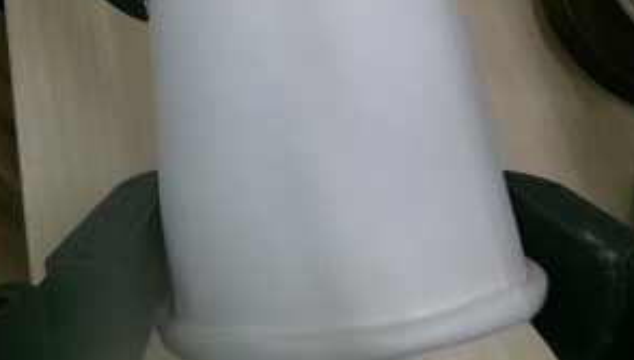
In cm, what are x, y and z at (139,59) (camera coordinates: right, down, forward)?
(-6.4, -4.3, 16.4)

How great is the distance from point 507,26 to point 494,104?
0.032 meters

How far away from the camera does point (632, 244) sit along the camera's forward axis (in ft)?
0.209

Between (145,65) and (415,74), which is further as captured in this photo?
(145,65)

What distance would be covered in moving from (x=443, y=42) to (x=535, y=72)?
0.127 meters

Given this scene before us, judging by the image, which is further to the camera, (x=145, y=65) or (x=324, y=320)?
(x=145, y=65)

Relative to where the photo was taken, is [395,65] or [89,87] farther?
[89,87]

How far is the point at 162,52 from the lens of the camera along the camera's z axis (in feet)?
0.220

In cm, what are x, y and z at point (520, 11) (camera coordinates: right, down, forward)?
(7.7, -6.4, 17.9)

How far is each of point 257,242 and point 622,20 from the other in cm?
17.1

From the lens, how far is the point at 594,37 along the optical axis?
0.166 metres

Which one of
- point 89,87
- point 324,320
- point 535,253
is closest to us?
point 324,320

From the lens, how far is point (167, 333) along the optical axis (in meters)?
0.064

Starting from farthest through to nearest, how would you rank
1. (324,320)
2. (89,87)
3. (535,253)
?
(89,87)
(535,253)
(324,320)

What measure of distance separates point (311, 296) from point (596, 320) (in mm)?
40

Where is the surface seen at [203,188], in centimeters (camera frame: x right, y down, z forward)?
(-1.5, 0.1, 6.0)

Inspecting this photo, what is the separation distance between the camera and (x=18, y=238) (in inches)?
9.09

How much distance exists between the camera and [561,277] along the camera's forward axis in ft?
0.235

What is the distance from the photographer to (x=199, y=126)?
0.199 ft

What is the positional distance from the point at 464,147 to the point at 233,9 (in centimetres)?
3.5

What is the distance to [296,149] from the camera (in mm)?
57

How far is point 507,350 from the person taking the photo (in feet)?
0.504

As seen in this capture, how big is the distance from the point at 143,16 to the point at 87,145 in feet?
0.278
